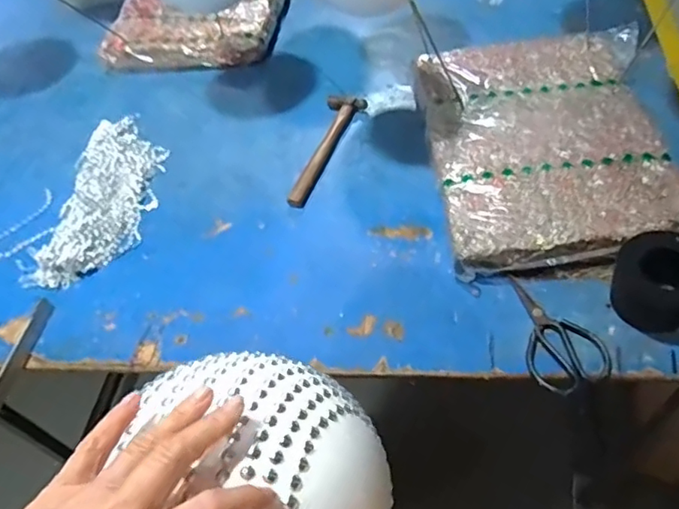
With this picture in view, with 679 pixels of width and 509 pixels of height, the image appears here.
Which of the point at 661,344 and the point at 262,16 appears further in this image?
the point at 262,16

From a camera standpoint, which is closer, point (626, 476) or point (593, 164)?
point (593, 164)

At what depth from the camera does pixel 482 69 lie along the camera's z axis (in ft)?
3.346

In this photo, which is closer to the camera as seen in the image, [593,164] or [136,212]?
[593,164]

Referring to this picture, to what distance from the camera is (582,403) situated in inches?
47.30

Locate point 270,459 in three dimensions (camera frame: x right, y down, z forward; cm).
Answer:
(-3.7, 11.1, 29.4)

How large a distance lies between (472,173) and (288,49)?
0.629 meters

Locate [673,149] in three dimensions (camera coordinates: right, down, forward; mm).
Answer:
(527, -165, 835)

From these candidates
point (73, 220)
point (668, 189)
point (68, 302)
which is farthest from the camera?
point (73, 220)

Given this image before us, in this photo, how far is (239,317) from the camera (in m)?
0.804

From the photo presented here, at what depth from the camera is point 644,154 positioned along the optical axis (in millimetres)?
819

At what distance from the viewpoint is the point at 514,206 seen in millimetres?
783

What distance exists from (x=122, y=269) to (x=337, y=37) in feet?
2.381

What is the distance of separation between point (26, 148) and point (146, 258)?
0.456 metres

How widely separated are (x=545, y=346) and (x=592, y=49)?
0.638 meters

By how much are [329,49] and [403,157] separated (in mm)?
422

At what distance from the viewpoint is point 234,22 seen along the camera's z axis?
1.242m

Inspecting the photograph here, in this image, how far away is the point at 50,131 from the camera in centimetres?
119.1

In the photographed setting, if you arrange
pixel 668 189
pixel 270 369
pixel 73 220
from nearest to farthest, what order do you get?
pixel 270 369
pixel 668 189
pixel 73 220

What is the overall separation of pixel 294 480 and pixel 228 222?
2.236ft

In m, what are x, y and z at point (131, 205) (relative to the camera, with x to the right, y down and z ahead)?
(-0.347, -0.080, 0.973)

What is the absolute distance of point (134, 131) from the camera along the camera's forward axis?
3.673ft

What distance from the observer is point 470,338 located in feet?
2.335
